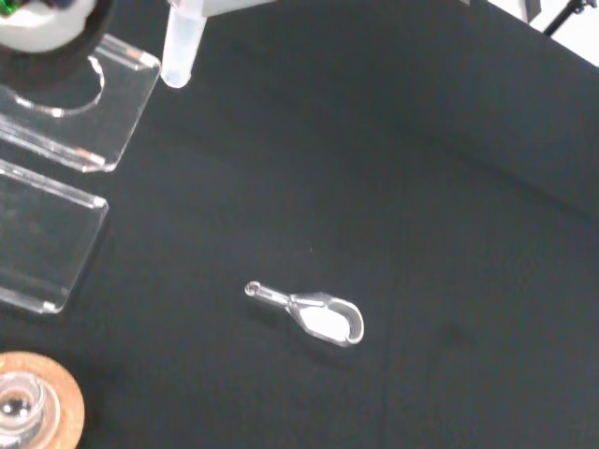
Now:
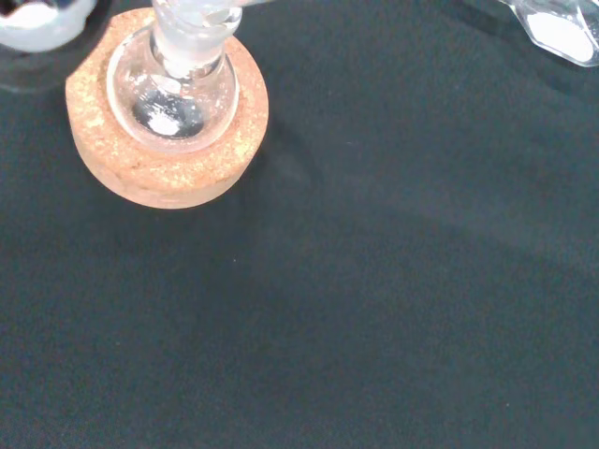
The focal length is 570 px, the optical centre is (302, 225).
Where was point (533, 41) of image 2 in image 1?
[306, 330]
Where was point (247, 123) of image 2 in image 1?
[65, 434]
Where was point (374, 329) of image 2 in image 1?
out of view
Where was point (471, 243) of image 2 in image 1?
out of view
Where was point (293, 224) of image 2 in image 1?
out of view
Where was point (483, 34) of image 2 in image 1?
[267, 327]
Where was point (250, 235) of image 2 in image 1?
out of view
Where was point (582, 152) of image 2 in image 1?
[338, 413]
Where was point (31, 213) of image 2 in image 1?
out of view
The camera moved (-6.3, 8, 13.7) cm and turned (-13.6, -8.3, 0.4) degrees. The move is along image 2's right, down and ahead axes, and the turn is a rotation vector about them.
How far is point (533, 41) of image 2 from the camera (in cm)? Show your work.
Same point in image 1: (306, 330)
Lens distortion: small
Corrected for the turn = (306, 330) rotated by (13.6, 8.3, -0.4) degrees = (389, 193)
Shift in y = 193 − 41 = 152 px
Pixels from centre = 193 − 225 = -32 px
Depth = (focal length × move down − pixels from centre × move ahead) ÷ shift = (570 × 8 − (-32) × 13.7) ÷ 152 = (4560 − (-438.4)) ÷ 152 = 4998.4 ÷ 152 = 32.9 cm
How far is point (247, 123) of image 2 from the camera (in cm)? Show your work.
Same point in image 1: (65, 434)
Lens distortion: small
Corrected for the turn = (65, 434) rotated by (13.6, 8.3, -0.4) degrees = (168, 285)
Shift in y = 285 − 123 = 162 px
Pixels from centre = 285 − 225 = 60 px
Depth = (focal length × move down − pixels from centre × move ahead) ÷ shift = (570 × 8 − 60 × 13.7) ÷ 162 = (4560 − 822) ÷ 162 = 3738 ÷ 162 = 23.1 cm
